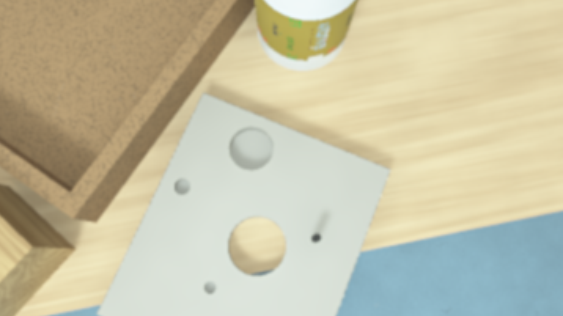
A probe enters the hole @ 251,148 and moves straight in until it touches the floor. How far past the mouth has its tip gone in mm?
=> 8
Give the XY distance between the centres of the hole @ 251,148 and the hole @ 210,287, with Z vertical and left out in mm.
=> 71
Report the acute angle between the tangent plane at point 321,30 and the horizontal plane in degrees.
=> 90
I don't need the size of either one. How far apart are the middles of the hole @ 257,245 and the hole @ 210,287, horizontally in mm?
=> 30
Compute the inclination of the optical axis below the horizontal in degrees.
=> 79
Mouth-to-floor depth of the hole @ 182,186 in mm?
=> 5
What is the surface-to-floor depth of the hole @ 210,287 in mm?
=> 4
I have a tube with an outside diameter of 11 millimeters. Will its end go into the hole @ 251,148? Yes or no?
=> yes
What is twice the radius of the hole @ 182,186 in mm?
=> 8
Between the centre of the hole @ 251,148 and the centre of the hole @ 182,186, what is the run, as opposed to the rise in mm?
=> 40
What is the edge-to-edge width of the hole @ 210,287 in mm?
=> 6
